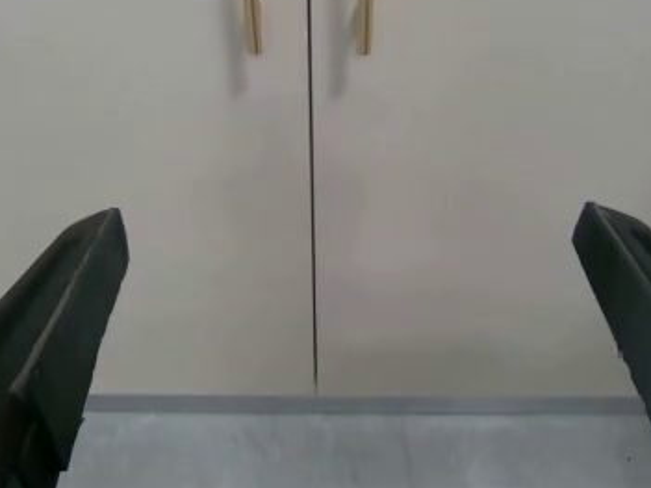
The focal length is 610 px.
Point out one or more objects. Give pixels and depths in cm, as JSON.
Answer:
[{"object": "double cabinet doors", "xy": [312, 99], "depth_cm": 48.5}, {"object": "grey floor", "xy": [331, 470], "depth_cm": 78.9}]

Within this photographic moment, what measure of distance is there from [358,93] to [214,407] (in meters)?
0.52

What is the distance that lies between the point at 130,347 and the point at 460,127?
432 millimetres

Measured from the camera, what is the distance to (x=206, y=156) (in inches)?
20.43

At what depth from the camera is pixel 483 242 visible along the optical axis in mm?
586

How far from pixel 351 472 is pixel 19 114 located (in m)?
0.58

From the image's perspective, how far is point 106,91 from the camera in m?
0.48

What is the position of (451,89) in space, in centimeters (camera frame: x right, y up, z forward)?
(9.9, 12.1, 48.3)

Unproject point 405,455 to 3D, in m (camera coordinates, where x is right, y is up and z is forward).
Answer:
(0.106, -0.282, 0.803)

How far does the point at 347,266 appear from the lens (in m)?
0.60

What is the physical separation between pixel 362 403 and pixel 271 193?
398 mm

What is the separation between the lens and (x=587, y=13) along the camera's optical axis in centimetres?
44.7

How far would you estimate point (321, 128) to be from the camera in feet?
1.65

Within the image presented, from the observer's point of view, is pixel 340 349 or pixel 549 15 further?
pixel 340 349

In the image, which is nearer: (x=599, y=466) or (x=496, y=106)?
(x=496, y=106)

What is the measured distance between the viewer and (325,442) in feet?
2.65

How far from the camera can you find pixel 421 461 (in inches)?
31.41

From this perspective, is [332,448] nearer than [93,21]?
No
